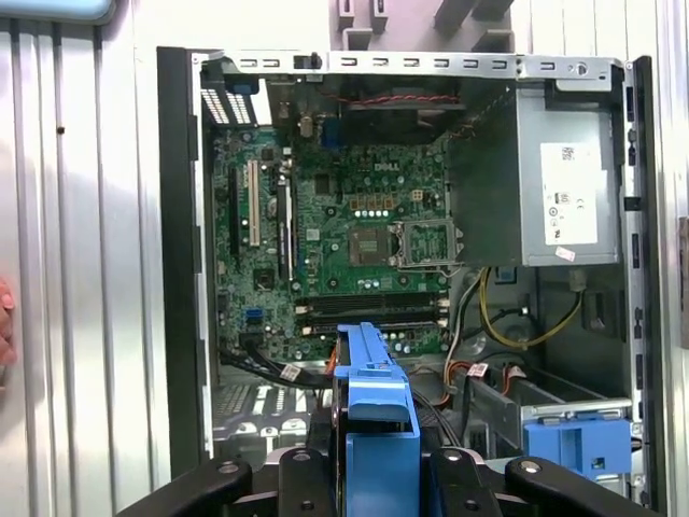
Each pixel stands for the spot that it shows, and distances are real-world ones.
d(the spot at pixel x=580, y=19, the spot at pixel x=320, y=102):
14 inches
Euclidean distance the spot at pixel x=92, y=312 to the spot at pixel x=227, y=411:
8 inches
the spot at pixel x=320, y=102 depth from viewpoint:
14 inches
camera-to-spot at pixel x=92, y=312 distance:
17 inches
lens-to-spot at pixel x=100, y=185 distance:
18 inches
